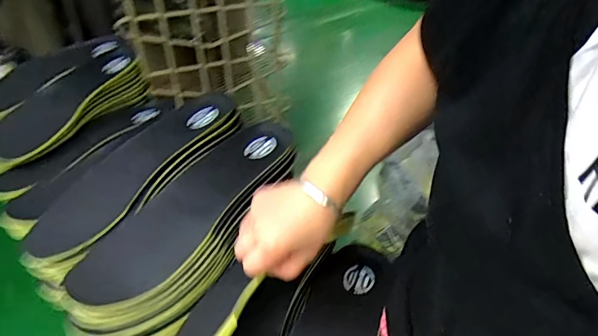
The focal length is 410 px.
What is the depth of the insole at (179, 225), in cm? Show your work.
Edge pixels: (83, 305), (289, 131)
Physical size ~ 32.9 cm
Size in pixels = sqrt((289 - 83)**2 + (305 - 131)**2) = 270 px
Depth = focal length * physical size / size in pixels = 410 * 32.9 / 270 = 50.0 cm
